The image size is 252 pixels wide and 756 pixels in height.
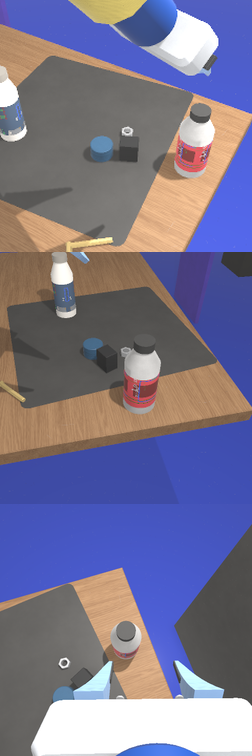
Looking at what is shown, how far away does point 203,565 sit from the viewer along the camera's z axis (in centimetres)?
148.7

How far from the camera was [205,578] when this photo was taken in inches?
57.36

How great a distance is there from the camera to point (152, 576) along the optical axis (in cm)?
146.1

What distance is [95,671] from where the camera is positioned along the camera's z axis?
41.5cm

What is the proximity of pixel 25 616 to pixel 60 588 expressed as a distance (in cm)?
9.5

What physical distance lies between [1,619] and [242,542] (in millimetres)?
645

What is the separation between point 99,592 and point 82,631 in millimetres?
97

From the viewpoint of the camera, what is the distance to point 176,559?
4.925 ft

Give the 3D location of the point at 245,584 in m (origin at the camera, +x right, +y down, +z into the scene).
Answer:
(0.362, -0.138, 0.597)

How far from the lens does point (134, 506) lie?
1.64 meters

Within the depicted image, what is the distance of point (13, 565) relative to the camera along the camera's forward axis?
1481 millimetres

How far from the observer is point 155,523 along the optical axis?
5.218ft

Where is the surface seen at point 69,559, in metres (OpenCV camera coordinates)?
(-0.404, -0.508, 1.495)

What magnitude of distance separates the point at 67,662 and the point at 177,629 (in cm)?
101.6

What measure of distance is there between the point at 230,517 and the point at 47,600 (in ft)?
5.78

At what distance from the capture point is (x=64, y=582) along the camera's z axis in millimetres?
1446

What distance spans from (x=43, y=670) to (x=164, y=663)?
3.196 ft

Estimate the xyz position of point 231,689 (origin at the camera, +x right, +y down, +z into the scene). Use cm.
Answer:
(46.9, 26.5, 88.3)
